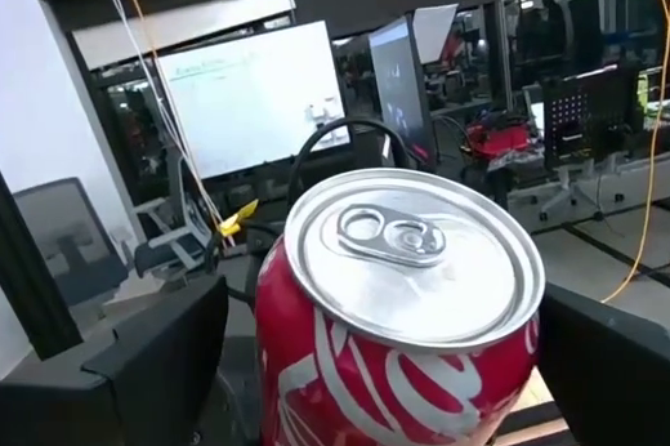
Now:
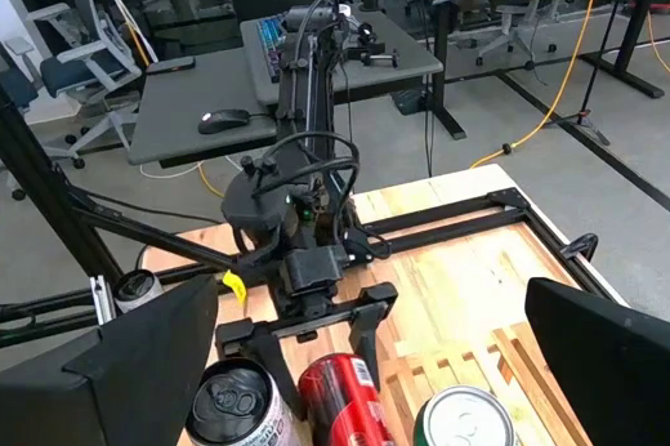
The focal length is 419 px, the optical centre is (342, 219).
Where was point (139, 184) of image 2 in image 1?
hidden
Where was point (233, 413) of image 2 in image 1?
moved
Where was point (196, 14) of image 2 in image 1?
[272, 194]
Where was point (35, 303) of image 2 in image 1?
out of view
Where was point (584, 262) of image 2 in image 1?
out of view
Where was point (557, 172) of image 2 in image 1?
hidden
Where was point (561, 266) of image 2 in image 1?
out of view
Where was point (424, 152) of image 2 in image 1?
hidden
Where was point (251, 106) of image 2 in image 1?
hidden
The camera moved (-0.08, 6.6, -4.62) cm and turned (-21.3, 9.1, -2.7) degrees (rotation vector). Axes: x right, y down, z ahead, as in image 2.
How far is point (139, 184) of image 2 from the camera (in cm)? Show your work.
In image 1: hidden, so can't triangulate
Estimated depth ≈ 243.2 cm
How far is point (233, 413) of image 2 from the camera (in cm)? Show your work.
In image 1: it moved, so can't triangulate
Estimated depth ≈ 23.9 cm
